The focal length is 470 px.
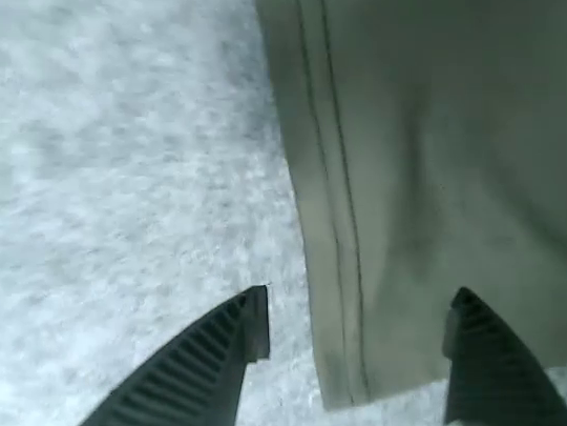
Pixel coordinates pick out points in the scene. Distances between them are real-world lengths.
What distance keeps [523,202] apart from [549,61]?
49mm

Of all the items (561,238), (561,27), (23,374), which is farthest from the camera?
(23,374)

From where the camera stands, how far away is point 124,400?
0.090m

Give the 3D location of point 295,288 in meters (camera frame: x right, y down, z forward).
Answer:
(0.005, 0.030, 0.187)

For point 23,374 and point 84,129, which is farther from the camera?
point 23,374

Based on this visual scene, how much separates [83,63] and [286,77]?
6.6 cm

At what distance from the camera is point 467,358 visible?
0.321ft

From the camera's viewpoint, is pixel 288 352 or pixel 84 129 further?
pixel 288 352

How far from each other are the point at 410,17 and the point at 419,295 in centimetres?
10.2

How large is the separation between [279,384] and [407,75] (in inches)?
5.35

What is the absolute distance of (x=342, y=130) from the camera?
0.164 metres

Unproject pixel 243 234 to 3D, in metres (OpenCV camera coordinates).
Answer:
(-0.015, 0.008, 0.178)

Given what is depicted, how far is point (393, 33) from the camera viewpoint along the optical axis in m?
0.153

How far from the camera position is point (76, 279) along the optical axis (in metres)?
0.186

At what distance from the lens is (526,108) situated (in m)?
0.161

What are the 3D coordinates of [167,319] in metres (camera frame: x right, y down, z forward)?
(-0.047, 0.043, 0.192)

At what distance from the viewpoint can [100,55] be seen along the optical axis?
0.156 meters

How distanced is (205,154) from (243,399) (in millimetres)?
111

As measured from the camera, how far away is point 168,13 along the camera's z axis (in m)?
0.151

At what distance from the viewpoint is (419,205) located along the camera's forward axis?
0.572 feet

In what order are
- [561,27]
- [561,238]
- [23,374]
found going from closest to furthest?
[561,27], [561,238], [23,374]

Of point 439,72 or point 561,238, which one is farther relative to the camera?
point 561,238

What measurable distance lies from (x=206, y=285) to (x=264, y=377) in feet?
0.165
